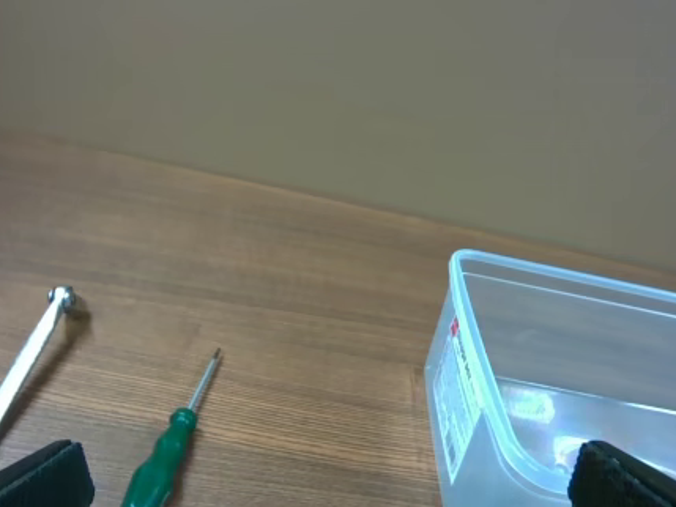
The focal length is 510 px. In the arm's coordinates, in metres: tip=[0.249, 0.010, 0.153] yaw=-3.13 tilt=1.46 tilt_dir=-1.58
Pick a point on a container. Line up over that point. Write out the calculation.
Container: pixel (577, 356)
Going straight down, the gripper lands: below the picture
Offset right in the picture ≈ 0.210 m
Offset up in the picture ≈ 0.229 m
Picture right, in the arm's axes = (cos(yaw), sin(yaw)) = (cos(-3.13), sin(-3.13)) = (-1.000, -0.012)
Picture up, in the arm's axes = (-sin(yaw), cos(yaw)) = (0.012, -1.000)
Move = offset right × picture right + offset up × picture up = 0.210 × (-1.000, -0.012) + 0.229 × (0.012, -1.000) = (-0.207, -0.232) m
New position = tip + move = (0.249, 0.010) + (-0.207, -0.232) = (0.042, -0.222) m
Distance to move = √((-0.207)² + (-0.232)²) = 0.311 m
Lined up already (within 0.02 m)? 0.311 ≥ 0.02, so no
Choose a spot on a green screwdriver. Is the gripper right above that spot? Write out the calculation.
Green screwdriver: pixel (153, 481)
Going straight down, the gripper lands: below the picture
Offset right in the picture ≈ -0.059 m
Offset up in the picture ≈ 0.095 m
Picture right, in the arm's axes = (cos(yaw), sin(yaw)) = (cos(-3.13), sin(-3.13)) = (-1.000, -0.012)
Picture up, in the arm's axes = (-sin(yaw), cos(yaw)) = (0.012, -1.000)
Move = offset right × picture right + offset up × picture up = -0.059 × (-1.000, -0.012) + 0.095 × (0.012, -1.000) = (0.060, -0.094) m
New position = tip + move = (0.249, 0.010) + (0.060, -0.094) = (0.309, -0.084) m
Distance to move = √(0.060² + (-0.094)²) = 0.112 m
Lined up (within 0.02 m)? 0.112 ≥ 0.02, so no
